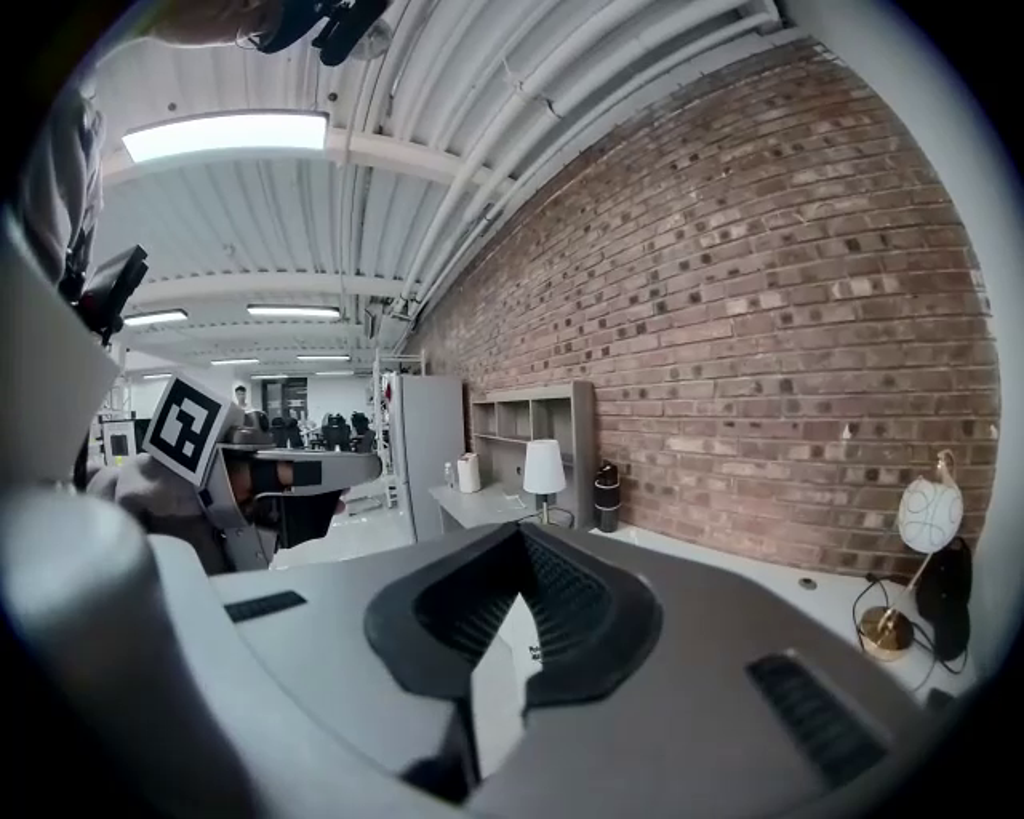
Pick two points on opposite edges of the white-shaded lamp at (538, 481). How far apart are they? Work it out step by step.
Actual span ~ 14.7 cm
Edge pixels: (524, 481), (565, 481)
Apparent span = 565 - 524 = 41 px
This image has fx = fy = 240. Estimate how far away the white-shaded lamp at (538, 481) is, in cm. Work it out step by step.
Distance = focal length * actual span / apparent span = 240 * 14.7 / 41 = 86.0 cm
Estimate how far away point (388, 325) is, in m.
3.37
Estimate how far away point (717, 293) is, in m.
0.56
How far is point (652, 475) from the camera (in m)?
0.79
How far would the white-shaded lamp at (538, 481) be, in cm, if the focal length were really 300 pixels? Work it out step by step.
Distance = focal length * actual span / apparent span = 300 * 14.7 / 41 = 107.6 cm
